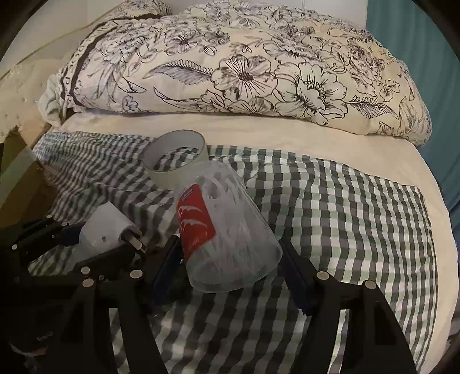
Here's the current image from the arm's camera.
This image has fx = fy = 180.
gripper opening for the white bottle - 5 centimeters
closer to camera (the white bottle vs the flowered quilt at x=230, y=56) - The white bottle
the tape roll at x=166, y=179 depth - 19 centimeters
